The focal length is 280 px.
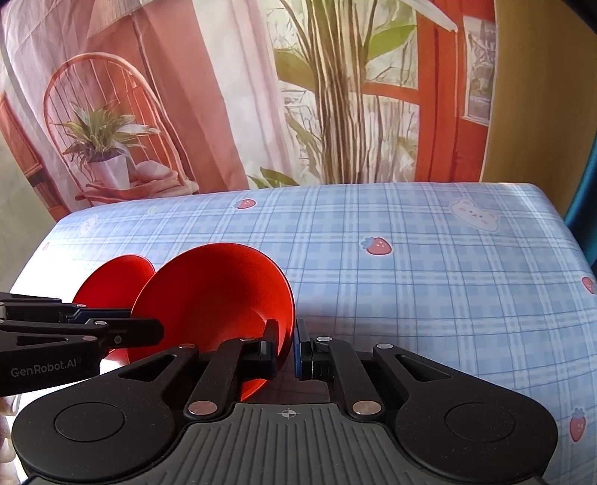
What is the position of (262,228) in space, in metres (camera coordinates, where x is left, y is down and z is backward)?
(0.030, -0.037, -0.321)

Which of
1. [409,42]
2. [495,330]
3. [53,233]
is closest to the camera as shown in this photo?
[495,330]

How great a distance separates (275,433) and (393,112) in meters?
0.384

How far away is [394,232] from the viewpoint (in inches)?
10.93

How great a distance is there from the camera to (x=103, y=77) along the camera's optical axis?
0.336 meters

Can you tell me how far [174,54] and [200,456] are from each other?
0.464 meters

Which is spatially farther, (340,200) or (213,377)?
(340,200)

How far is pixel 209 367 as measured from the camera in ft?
0.243

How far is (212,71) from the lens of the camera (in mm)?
329

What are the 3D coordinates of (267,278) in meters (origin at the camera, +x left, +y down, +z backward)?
(0.013, 0.012, -0.177)

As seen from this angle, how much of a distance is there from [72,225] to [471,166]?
0.729 m

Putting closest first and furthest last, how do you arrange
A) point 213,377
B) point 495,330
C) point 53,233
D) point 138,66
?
point 213,377, point 495,330, point 138,66, point 53,233

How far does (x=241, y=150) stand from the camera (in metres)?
0.436

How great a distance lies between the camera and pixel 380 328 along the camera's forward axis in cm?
21.1

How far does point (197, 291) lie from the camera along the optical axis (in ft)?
0.642

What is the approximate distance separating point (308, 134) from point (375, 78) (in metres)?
0.135

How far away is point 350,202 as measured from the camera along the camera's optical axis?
326mm

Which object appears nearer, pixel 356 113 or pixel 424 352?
pixel 424 352

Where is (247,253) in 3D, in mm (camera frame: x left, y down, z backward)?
(26, -4, -178)

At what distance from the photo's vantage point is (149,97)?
37.0cm

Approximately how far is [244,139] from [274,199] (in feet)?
0.456

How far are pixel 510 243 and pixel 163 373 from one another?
330 millimetres

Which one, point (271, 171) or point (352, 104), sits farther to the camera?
point (271, 171)
